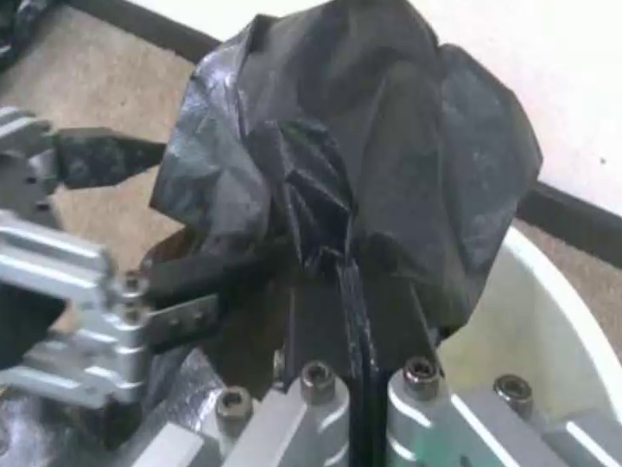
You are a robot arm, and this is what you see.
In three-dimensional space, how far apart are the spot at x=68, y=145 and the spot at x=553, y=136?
roughly 18.2 in
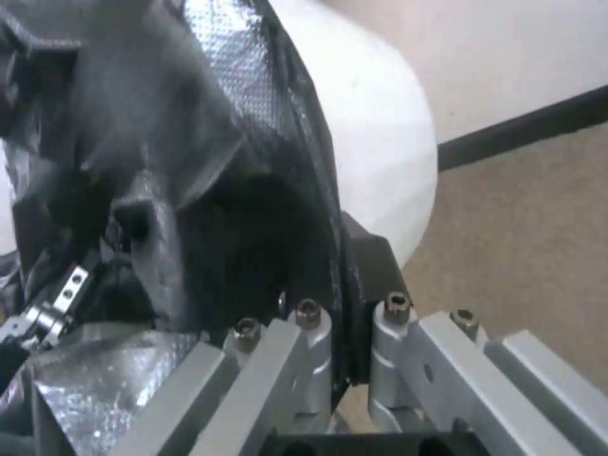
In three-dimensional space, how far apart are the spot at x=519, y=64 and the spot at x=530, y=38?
roughly 1.4 in
